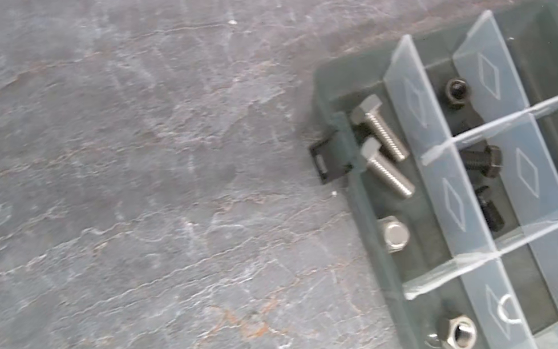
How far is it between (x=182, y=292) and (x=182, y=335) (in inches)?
1.00

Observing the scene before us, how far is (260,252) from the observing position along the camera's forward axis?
264 mm

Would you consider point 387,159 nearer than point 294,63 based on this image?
Yes

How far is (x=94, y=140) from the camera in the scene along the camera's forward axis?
27.8cm

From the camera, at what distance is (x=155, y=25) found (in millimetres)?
299

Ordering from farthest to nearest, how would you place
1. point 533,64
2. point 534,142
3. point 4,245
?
point 533,64 → point 4,245 → point 534,142

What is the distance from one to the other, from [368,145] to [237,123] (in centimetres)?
9.5

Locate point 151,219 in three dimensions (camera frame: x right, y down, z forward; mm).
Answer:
(-82, 29, 267)

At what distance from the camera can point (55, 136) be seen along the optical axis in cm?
27.8

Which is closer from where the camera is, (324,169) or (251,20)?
(324,169)

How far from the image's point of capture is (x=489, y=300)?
0.23 meters

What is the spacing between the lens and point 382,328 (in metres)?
0.25

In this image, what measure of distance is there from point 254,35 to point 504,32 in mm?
202

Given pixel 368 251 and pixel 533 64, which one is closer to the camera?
pixel 368 251

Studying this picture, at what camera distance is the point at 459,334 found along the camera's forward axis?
0.815 feet

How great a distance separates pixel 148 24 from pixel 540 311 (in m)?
0.35

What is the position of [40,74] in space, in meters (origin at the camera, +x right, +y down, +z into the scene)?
(-0.157, -0.061, 0.287)

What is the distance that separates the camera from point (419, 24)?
30.9 cm

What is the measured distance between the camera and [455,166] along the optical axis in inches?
8.84

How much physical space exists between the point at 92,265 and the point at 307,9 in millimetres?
230

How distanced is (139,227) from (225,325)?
0.08 m

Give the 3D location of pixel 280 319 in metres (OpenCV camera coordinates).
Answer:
(0.003, 0.092, 0.255)

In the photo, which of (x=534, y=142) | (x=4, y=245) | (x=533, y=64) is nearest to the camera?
(x=534, y=142)
